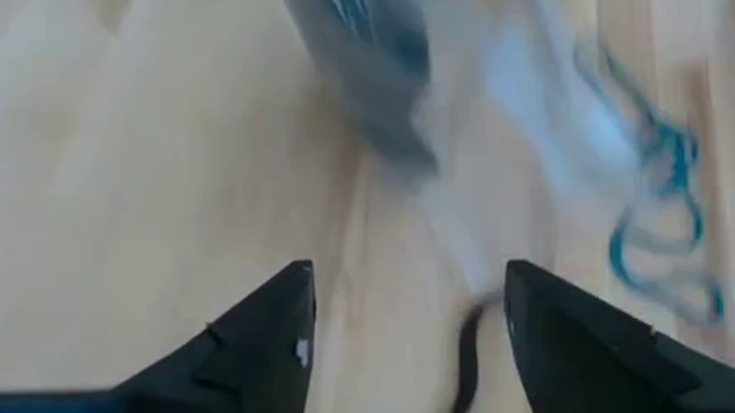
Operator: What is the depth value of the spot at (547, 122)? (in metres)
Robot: The spot at (547, 122) has a depth from the camera of 0.297 m.
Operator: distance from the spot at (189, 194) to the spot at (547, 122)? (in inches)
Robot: The segment joining the spot at (189, 194) and the spot at (547, 122) has a length of 7.7 in.
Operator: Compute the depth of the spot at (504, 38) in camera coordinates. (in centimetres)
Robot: The camera is separated from the spot at (504, 38) by 30.7 cm.
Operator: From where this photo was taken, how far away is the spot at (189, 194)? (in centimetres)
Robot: Relative to the camera, the spot at (189, 194) sits at a depth of 22.8 cm.
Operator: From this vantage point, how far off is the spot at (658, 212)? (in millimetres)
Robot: The camera is separated from the spot at (658, 212) by 300 mm.
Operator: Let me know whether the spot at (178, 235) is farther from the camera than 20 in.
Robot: no
